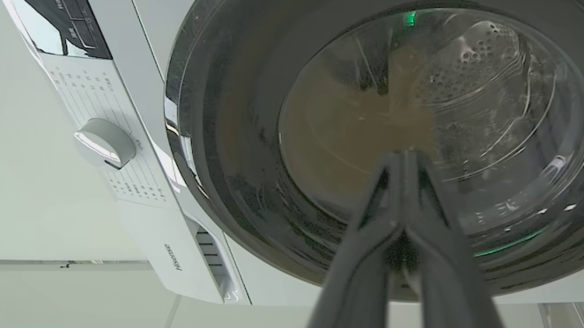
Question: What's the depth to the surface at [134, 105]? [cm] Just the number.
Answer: 47.2

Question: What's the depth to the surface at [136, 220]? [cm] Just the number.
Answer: 58.8

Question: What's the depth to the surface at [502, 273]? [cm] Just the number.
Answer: 51.0

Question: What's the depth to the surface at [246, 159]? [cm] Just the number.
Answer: 44.6

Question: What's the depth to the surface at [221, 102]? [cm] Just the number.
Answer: 39.4

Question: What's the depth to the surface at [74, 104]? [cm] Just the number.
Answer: 49.8

